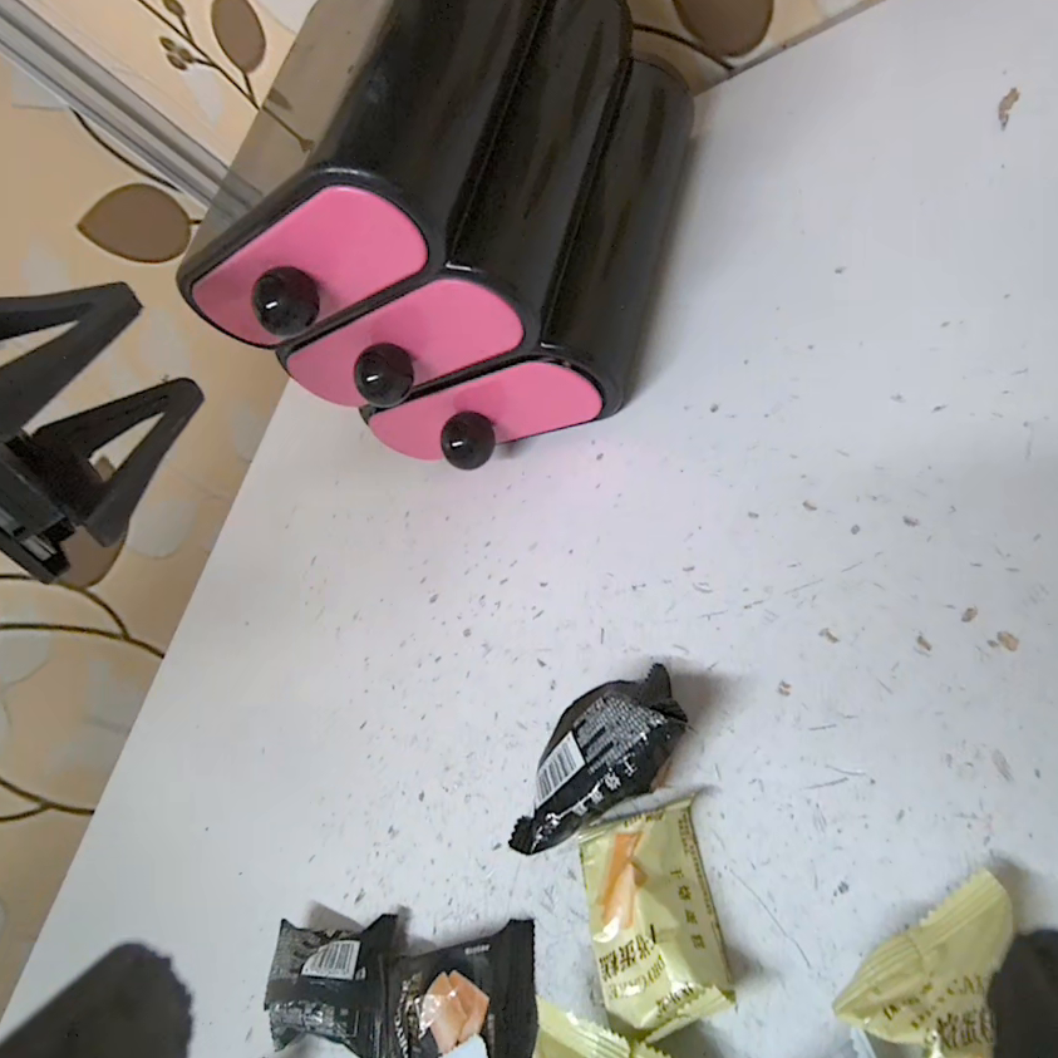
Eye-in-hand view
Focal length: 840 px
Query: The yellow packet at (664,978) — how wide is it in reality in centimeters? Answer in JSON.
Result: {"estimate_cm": 4.2}
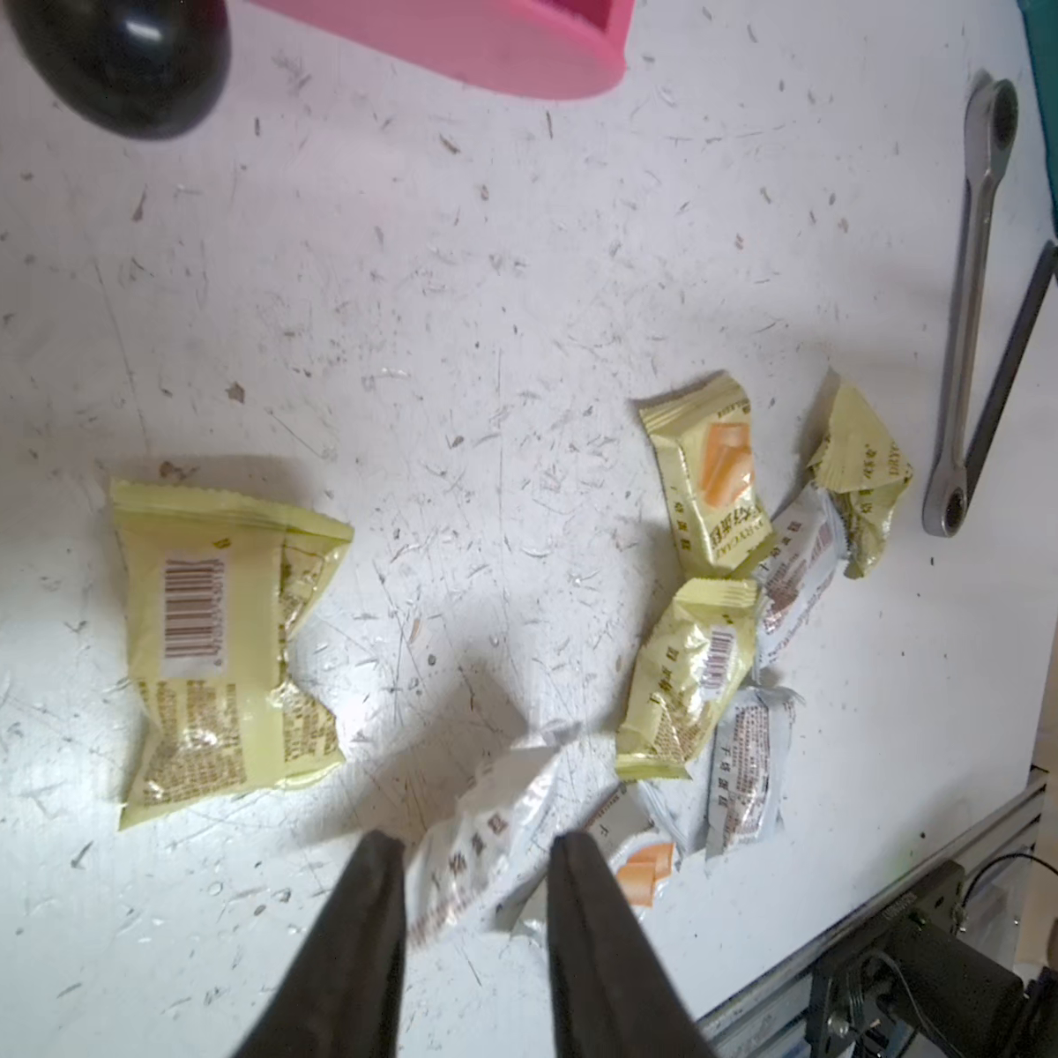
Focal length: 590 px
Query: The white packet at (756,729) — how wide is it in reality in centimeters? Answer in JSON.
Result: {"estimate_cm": 3.0}
